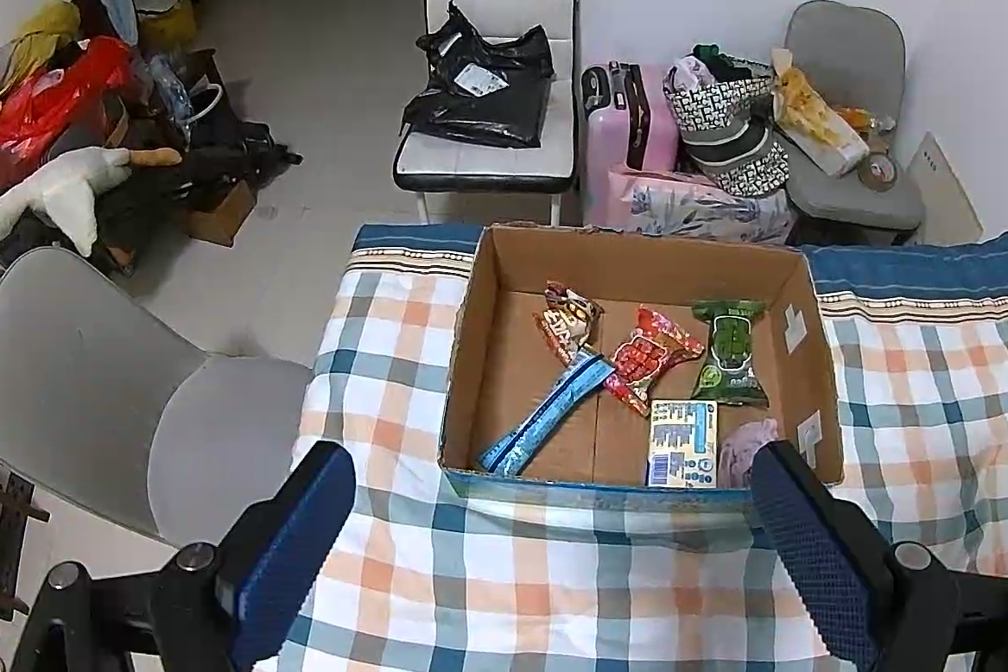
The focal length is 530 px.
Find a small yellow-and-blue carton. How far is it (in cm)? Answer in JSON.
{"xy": [683, 443], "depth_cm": 45.2}
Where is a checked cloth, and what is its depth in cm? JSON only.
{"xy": [546, 658], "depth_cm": 37.6}
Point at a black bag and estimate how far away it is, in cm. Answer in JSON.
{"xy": [484, 88], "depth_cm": 124.5}
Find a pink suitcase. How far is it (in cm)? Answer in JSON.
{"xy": [632, 113], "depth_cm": 120.7}
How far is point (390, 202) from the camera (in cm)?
172.4
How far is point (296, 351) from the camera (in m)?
1.390
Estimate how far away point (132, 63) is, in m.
1.425
